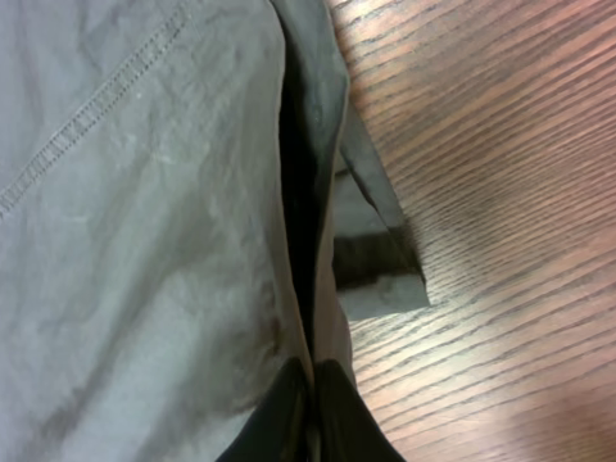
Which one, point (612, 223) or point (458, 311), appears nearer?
point (612, 223)

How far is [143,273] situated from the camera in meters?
0.24

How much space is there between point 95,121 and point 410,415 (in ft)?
0.78

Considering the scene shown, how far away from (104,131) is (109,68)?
3.1cm

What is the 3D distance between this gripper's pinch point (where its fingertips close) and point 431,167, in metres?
0.13

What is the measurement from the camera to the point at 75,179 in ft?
0.73

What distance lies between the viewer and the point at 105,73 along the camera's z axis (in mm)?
201

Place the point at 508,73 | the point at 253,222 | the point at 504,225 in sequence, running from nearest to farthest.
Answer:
1. the point at 508,73
2. the point at 504,225
3. the point at 253,222

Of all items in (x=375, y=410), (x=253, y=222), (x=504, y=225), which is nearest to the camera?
(x=504, y=225)

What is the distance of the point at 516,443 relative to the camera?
0.24m

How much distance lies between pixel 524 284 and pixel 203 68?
186 millimetres

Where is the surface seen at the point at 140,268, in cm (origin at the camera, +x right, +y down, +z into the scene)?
(-9.5, 2.1, 23.6)

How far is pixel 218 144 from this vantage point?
0.674 ft

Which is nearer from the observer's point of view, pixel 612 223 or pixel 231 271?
pixel 612 223

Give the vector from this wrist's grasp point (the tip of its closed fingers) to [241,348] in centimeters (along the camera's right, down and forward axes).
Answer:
(-3.9, 3.4, 14.8)

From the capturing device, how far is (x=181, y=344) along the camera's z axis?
0.811 ft

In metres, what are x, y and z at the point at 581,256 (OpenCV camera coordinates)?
(0.128, 0.012, 0.193)

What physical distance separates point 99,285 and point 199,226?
77mm

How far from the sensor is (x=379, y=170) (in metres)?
0.20

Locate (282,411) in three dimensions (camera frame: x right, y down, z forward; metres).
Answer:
(-0.004, 0.029, 0.067)

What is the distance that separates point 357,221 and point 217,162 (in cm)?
7.6

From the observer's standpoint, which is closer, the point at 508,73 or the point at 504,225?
the point at 508,73

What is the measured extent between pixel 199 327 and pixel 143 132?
0.11 meters

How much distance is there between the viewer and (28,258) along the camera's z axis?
0.25m

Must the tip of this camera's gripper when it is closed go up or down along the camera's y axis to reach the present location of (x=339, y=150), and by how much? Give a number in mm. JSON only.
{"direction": "up", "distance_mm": 72}

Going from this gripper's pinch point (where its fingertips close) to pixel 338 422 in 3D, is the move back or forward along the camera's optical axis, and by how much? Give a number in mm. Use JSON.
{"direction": "back", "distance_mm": 32}

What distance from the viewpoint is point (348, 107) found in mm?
186
